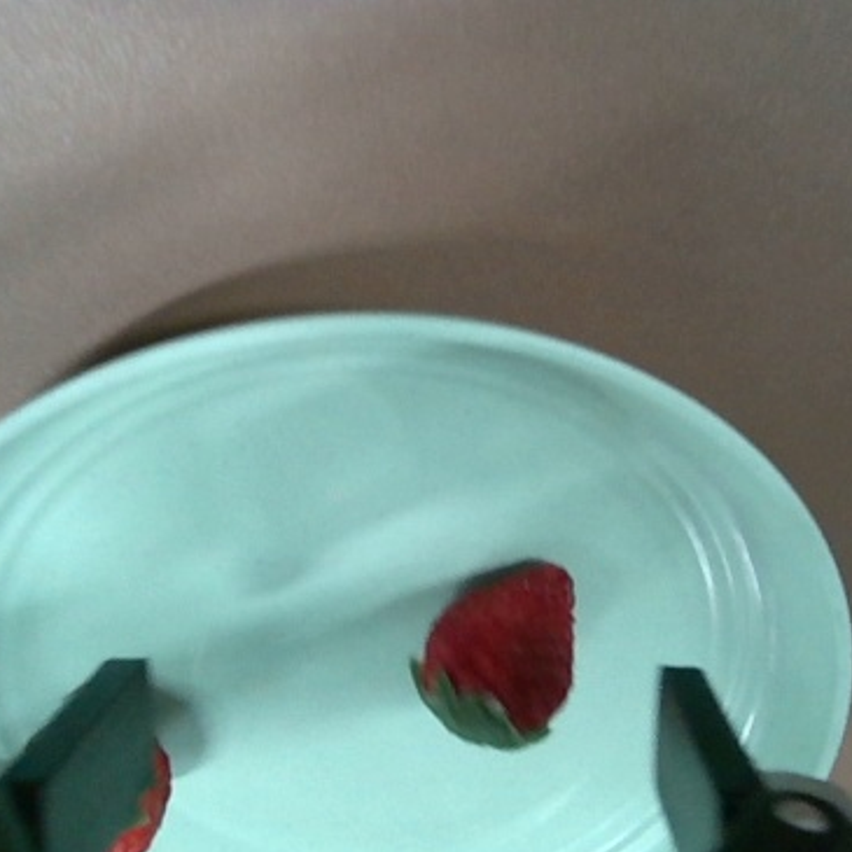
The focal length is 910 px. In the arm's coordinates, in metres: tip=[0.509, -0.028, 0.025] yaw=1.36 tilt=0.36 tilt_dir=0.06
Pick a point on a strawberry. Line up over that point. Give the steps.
Strawberry: at (493, 675)
Going straight down, the gripper lands at: (399, 625)
Offset right in the image ≈ 0.019 m
Offset up in the image ≈ -0.006 m
Image right, in the arm's axes = (cos(yaw), sin(yaw)) = (cos(1.36), sin(1.36)) = (0.209, 0.978)
Image up, in the arm's axes = (-sin(yaw), cos(yaw)) = (-0.978, 0.209)
Move = offset right · image right + offset up · image up = 0.019 · (0.209, 0.978) + (-0.006) · (-0.978, 0.209) = (0.010, 0.017) m
Target = tip + move = (0.509, -0.028) + (0.010, 0.017) = (0.519, -0.011) m
Distance to move = √(0.010² + 0.017²) = 0.01972 m
Lined up to begin with (within 0.02 m)? 0.01972 < 0.02, so yes
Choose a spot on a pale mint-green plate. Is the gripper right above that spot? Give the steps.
Pale mint-green plate: at (250, 505)
Going straight down, the gripper lands at: (399, 625)
Offset right in the image ≈ -0.026 m
Offset up in the image ≈ 0.032 m
Image right, in the arm's axes = (cos(yaw), sin(yaw)) = (cos(1.36), sin(1.36)) = (0.209, 0.978)
Image up, in the arm's axes = (-sin(yaw), cos(yaw)) = (-0.978, 0.209)
Move = offset right · image right + offset up · image up = -0.026 · (0.209, 0.978) + 0.032 · (-0.978, 0.209) = (-0.037, -0.019) m
Target = tip + move = (0.509, -0.028) + (-0.037, -0.019) = (0.472, -0.047) m
Distance to move = √((-0.037)² + (-0.019)²) = 0.042 m
Lined up (within 0.02 m)? 0.042 ≥ 0.02, so no
